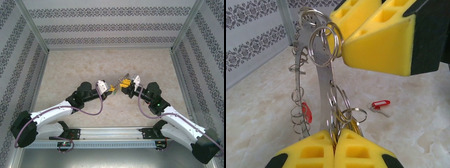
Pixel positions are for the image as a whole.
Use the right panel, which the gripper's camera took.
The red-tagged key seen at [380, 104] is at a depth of 0.400 metres.
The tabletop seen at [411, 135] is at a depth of 0.324 metres.
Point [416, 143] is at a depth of 0.309 metres.
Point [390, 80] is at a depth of 0.478 metres.
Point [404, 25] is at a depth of 0.071 metres.
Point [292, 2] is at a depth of 0.713 metres.
